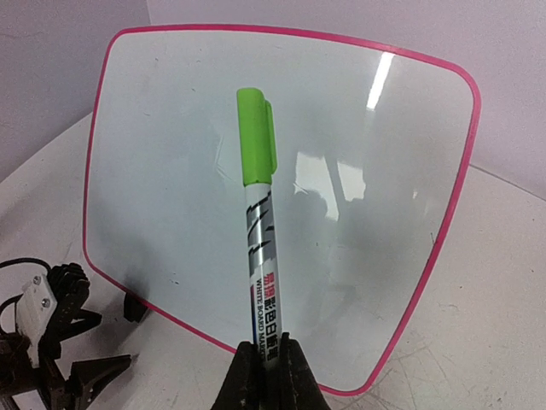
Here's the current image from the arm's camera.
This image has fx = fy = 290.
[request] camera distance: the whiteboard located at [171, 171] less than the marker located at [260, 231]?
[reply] No
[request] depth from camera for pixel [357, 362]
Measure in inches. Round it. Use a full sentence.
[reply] The distance between the lens and pixel [357, 362] is 8 in.
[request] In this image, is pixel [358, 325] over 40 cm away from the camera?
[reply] No
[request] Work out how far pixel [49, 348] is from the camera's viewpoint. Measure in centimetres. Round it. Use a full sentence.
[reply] The range from the camera to pixel [49, 348] is 19 cm.
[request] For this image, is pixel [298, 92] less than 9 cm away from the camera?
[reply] No
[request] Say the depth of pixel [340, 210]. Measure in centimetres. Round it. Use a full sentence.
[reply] In camera coordinates, pixel [340, 210] has a depth of 20 cm.
